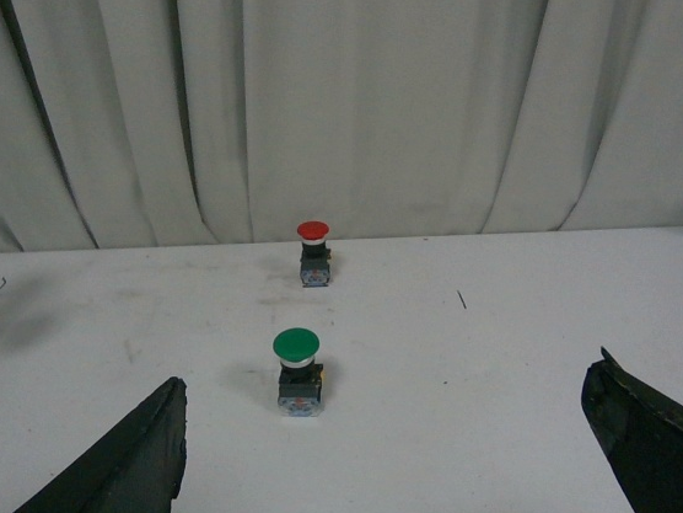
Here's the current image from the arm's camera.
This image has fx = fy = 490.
Question: please estimate depth for the surface at (590, 302)
In inches, please.
Answer: 22.6 in.

Question: Which one is more in the foreground, the surface at (577, 41) or the surface at (73, 197)?
Answer: The surface at (577, 41).

Question: Tell me whether the surface at (582, 255) is closer to the camera than the surface at (554, 508).
Answer: Nope.

Question: How far off is the surface at (95, 469) from whoever took this picture? In inches, please.
Answer: 2.7 in.

Question: what depth is the surface at (90, 215) at
In inches, please.
Answer: 26.0 in.

